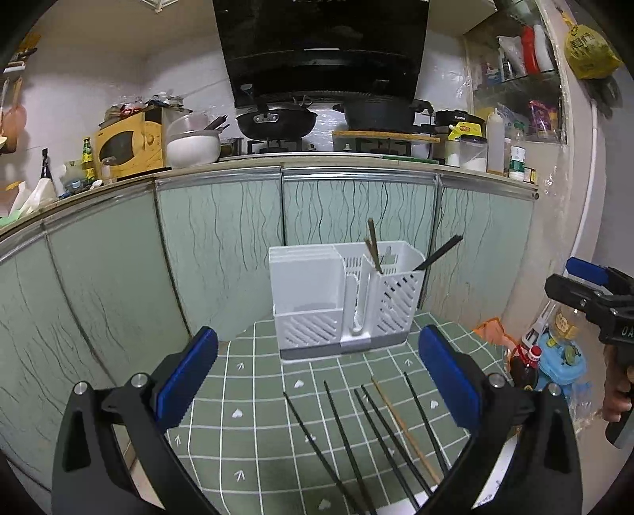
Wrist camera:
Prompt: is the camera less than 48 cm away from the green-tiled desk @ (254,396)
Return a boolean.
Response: True

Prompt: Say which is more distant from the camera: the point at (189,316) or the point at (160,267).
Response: The point at (189,316)

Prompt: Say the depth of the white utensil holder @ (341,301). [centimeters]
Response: 36 cm

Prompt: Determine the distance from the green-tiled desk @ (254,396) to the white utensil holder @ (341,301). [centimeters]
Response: 20 cm

